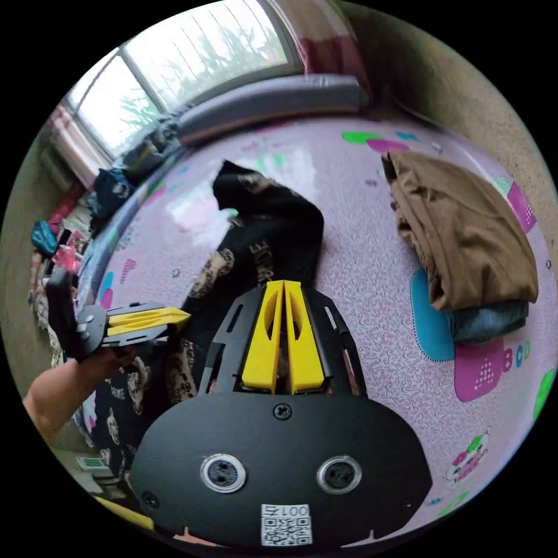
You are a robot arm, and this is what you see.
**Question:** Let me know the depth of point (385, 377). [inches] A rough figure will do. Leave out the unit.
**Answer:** 6

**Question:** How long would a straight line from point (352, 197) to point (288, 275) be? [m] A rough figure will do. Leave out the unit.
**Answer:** 0.21

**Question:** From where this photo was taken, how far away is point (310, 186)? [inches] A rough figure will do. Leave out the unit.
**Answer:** 12

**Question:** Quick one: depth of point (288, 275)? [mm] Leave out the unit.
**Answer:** 238

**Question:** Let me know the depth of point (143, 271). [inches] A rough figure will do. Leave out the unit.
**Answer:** 15

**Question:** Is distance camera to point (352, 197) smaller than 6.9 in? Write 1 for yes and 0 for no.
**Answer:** 0

